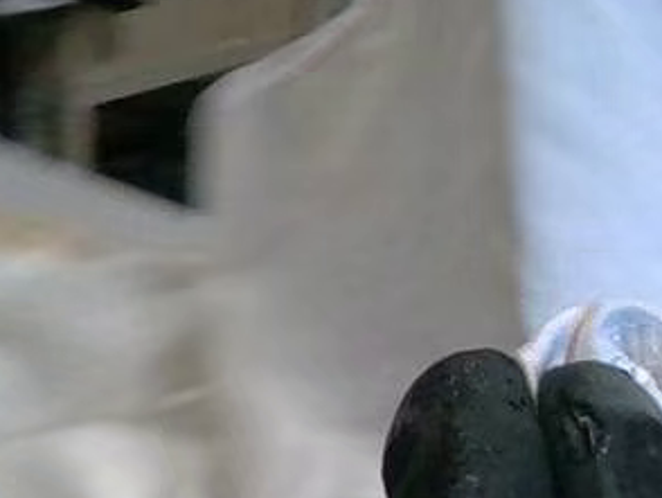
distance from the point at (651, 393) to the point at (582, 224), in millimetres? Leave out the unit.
63

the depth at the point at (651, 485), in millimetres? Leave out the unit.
65

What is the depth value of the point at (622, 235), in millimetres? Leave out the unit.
141

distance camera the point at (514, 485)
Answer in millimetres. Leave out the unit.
67

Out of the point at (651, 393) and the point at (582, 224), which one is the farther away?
point at (582, 224)

